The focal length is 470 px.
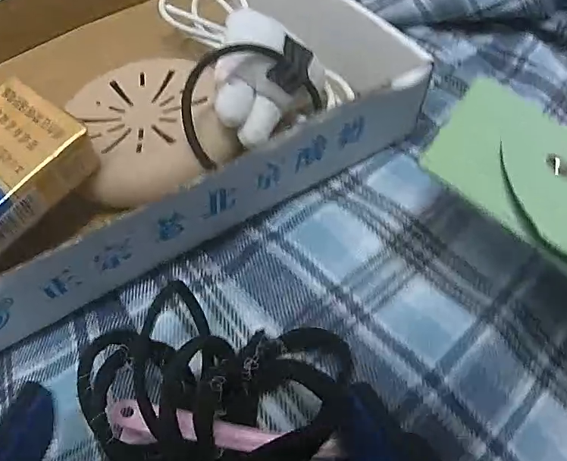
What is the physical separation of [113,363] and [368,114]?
120mm

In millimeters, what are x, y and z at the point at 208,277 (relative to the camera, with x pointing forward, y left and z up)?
(156, 25, -16)

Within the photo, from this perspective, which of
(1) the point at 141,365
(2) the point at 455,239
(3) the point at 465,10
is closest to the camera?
(1) the point at 141,365

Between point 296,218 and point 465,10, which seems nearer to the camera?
point 296,218

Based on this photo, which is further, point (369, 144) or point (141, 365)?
point (369, 144)

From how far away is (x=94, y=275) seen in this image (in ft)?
0.442

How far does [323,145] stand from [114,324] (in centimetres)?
9.4

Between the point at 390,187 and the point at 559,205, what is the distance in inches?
2.98

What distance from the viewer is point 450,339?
14.3cm

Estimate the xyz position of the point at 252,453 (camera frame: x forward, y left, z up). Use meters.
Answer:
(0.110, 0.006, -0.057)

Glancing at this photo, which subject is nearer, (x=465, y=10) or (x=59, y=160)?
(x=59, y=160)

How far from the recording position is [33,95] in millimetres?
148

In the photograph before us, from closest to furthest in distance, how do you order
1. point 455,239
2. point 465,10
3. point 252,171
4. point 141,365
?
point 141,365 → point 252,171 → point 455,239 → point 465,10

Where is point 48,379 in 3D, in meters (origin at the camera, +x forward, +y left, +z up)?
(0.132, 0.075, -0.048)

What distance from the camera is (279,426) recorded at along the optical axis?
4.96 inches

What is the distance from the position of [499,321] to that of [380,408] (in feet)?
0.225

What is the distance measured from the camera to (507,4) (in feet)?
0.786

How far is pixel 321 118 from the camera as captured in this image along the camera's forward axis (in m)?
0.149

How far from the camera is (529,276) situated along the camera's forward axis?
0.519 ft

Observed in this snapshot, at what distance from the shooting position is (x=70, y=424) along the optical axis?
12.4 cm

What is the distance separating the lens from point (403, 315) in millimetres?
149

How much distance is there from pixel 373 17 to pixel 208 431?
0.170 m

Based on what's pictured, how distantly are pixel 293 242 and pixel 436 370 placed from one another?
0.217 feet
